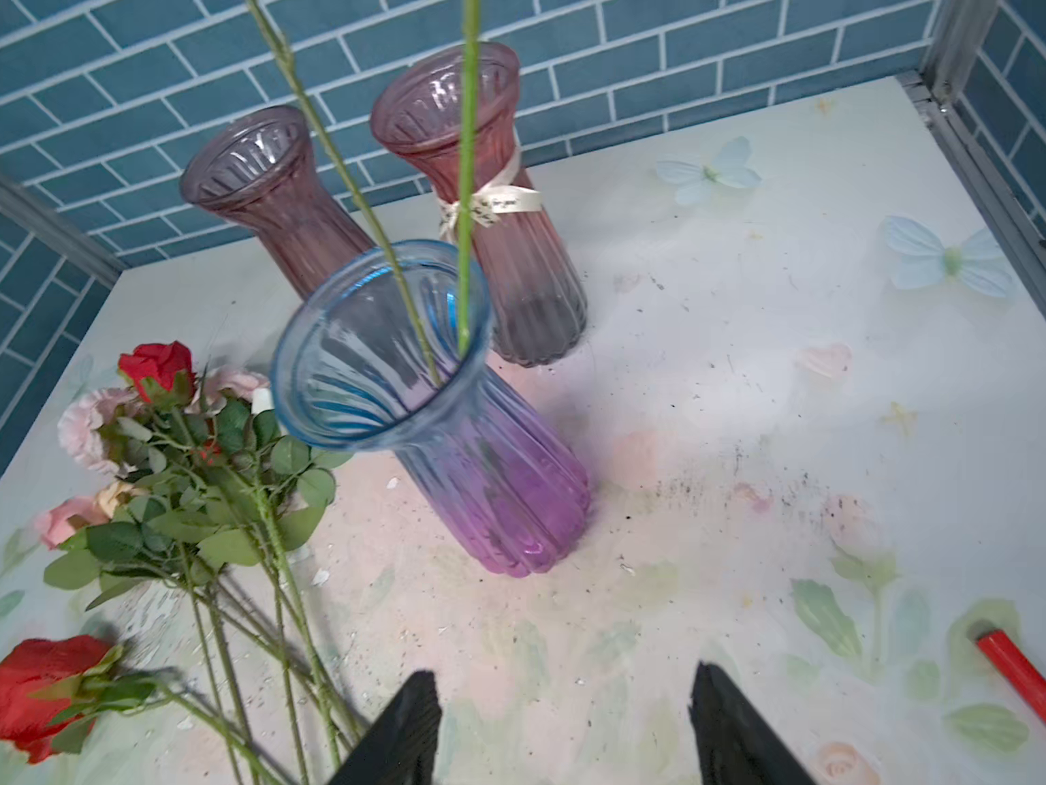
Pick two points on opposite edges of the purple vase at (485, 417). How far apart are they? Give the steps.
Actual size ≈ 21.0 cm
Edges: (310, 297), (589, 489)
Apparent size = √((589 - 310)² + (489 - 297)²) = 339 px
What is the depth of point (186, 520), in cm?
41.9
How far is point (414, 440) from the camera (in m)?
0.18
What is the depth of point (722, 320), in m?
0.42
